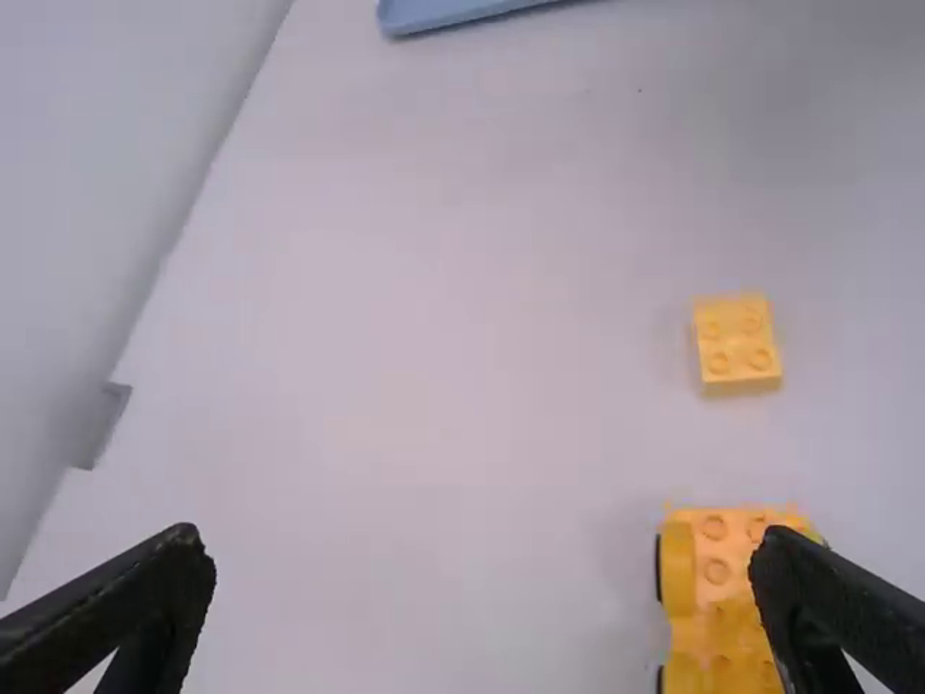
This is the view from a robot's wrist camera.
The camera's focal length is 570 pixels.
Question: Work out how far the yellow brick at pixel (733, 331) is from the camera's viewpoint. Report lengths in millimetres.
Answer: 249 mm

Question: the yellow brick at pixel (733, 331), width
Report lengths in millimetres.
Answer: 31 mm

